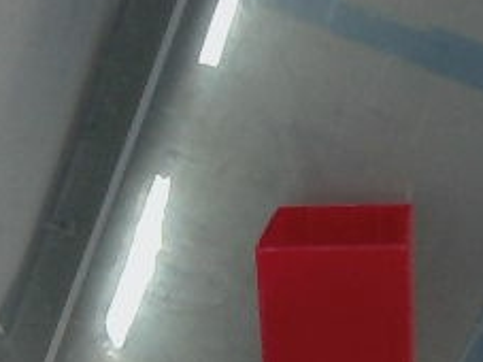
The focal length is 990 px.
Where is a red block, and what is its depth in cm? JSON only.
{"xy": [332, 265], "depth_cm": 19.2}
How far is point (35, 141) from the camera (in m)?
0.218
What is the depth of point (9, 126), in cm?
20.1
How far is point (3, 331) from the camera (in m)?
0.239
